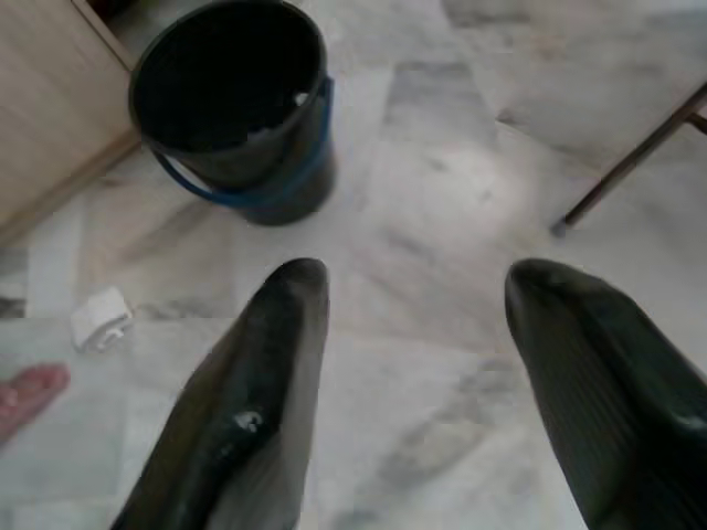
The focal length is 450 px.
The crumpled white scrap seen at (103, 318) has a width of 0.109 meters.
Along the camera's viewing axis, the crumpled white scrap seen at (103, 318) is 0.798 meters out.
